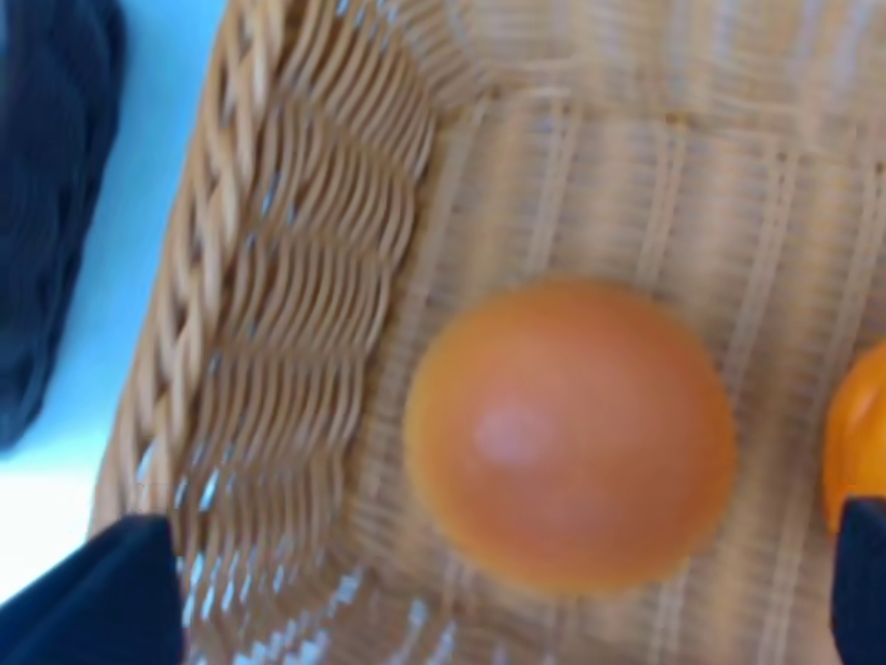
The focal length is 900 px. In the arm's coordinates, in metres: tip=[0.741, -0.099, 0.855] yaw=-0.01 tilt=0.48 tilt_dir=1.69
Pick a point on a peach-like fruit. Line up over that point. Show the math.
Peach-like fruit: at (570, 436)
Spot straight below the gripper: (501, 493)
Offset right in the image ≈ 0.013 m
Offset up in the image ≈ 0.012 m
Image right, in the arm's axes = (cos(yaw), sin(yaw)) = (cos(-0.01), sin(-0.01)) = (1.000, -0.010)
Image up, in the arm's axes = (-sin(yaw), cos(yaw)) = (0.010, 1.000)
Move = offset right × image right + offset up × image up = 0.013 × (1.000, -0.010) + 0.012 × (0.010, 1.000) = (0.013, 0.012) m
Goal = tip + move = (0.741, -0.099) + (0.013, 0.012) = (0.754, -0.087) m
Length of the move = √(0.013² + 0.012²) = 0.018 m
Lined up before moving (within 0.02 m)? 0.018 < 0.02, so yes
